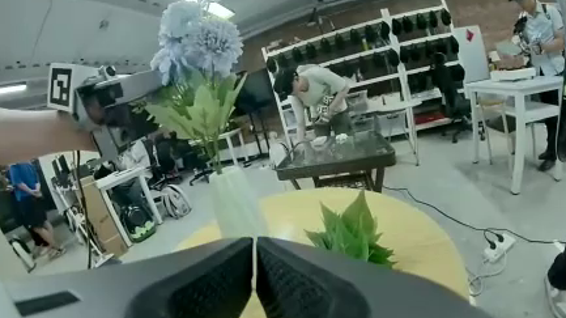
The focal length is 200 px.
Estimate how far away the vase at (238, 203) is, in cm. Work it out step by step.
Physical size ~ 6.6 cm
Opposite edges: (213, 211), (258, 197)
Apparent size = sqrt((258 - 213)**2 + (211 - 197)**2) = 47 px
Distance from the camera = focal length * physical size / apparent size = 200 * 6.6 / 47 = 28.1 cm
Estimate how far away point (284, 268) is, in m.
0.080
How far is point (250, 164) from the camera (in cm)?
404.4
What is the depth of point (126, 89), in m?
0.217
